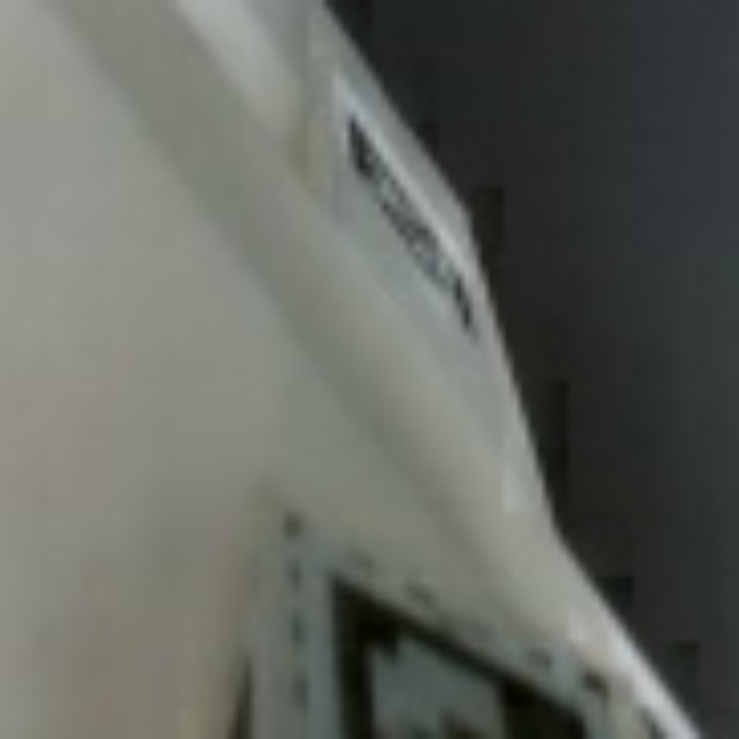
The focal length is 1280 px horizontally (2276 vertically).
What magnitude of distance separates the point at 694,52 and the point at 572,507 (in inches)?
1.74

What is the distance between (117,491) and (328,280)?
23mm

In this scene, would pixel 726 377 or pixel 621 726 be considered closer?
pixel 621 726

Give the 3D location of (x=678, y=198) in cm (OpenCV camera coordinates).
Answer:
(4.8, -1.5, 19.7)

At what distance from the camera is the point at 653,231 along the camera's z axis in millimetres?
197

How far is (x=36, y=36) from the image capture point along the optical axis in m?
0.090

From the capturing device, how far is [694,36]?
192mm

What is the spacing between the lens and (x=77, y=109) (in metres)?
0.091

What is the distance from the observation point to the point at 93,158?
91 millimetres

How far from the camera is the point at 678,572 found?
0.681ft

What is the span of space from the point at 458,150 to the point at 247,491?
10.3 centimetres

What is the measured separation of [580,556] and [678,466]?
17 millimetres

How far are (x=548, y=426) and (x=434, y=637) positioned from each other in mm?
111

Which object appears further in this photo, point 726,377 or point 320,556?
point 726,377

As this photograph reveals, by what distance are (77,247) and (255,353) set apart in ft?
0.044

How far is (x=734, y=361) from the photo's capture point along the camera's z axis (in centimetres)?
20.2

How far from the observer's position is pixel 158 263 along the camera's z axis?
93 mm

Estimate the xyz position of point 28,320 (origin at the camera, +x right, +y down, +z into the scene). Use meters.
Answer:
(-0.024, -0.002, 0.092)

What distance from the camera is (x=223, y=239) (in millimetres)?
93

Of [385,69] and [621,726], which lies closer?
[621,726]

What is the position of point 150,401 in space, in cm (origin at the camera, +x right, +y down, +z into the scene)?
(-1.6, 0.1, 9.4)
